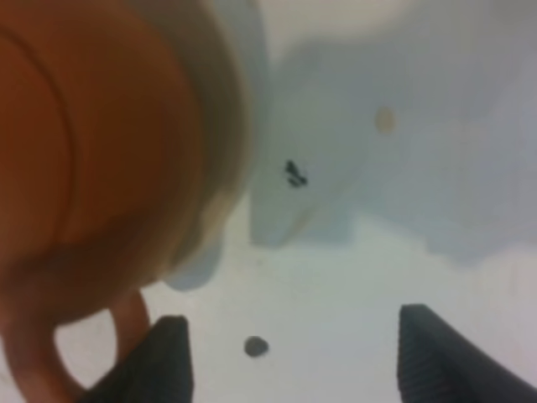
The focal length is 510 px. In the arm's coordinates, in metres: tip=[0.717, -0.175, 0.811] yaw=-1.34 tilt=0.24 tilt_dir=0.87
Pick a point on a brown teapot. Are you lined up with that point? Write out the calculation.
Brown teapot: pixel (103, 147)
Going straight down, the gripper lands at: (293, 268)
Gap right in the image: about -0.035 m
Gap up in the image: about 0.043 m
Image right, in the arm's axes = (cos(yaw), sin(yaw)) = (cos(-1.34), sin(-1.34)) = (0.229, -0.973)
Image up, in the arm's axes = (-sin(yaw), cos(yaw)) = (0.973, 0.229)
Move = gap right * image right + gap up * image up = -0.035 * (0.229, -0.973) + 0.043 * (0.973, 0.229) = (0.034, 0.044) m
Target = tip + move = (0.717, -0.175) + (0.034, 0.044) = (0.751, -0.131) m
Distance to move = sqrt(0.034^2 + 0.044^2) = 0.056 m
Lined up (within 0.02 m)? 0.056 >= 0.02, so no
